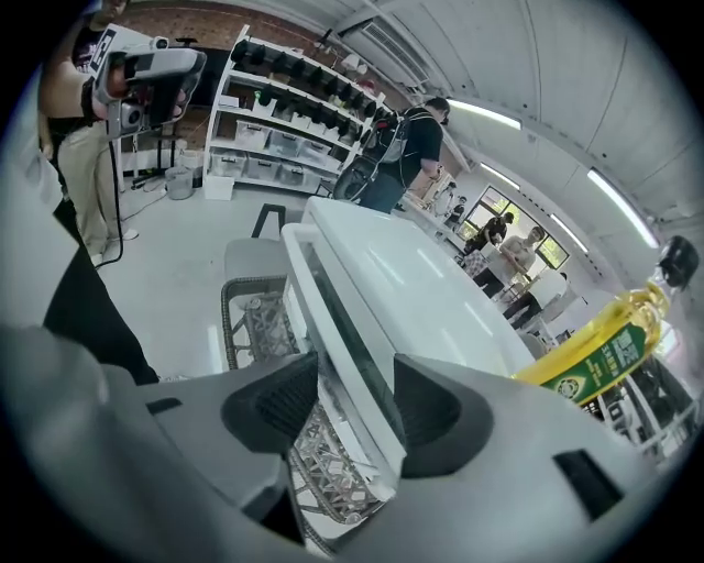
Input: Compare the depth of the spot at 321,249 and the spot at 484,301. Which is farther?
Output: the spot at 484,301
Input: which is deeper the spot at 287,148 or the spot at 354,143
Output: the spot at 354,143
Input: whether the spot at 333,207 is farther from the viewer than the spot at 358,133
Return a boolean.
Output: false
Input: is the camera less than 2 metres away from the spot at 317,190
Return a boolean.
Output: false
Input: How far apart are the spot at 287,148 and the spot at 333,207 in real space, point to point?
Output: 2.44 metres
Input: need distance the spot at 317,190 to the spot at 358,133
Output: 1.14 metres
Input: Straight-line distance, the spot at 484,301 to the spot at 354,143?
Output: 3.00 metres
